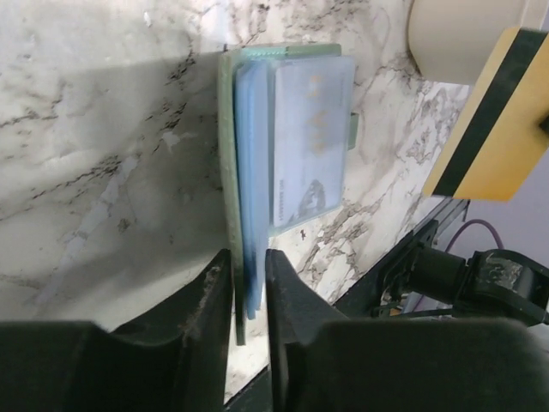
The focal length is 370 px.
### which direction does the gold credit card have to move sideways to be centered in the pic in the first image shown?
left

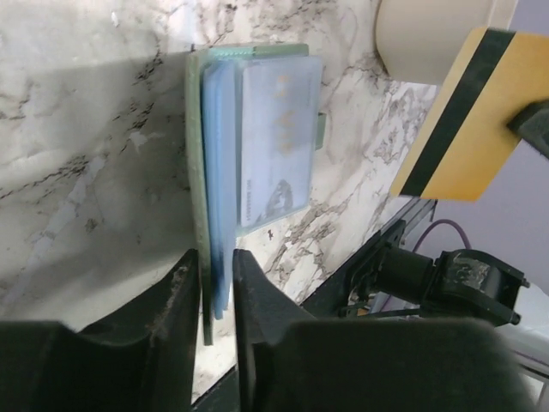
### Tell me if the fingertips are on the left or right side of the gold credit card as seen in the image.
left

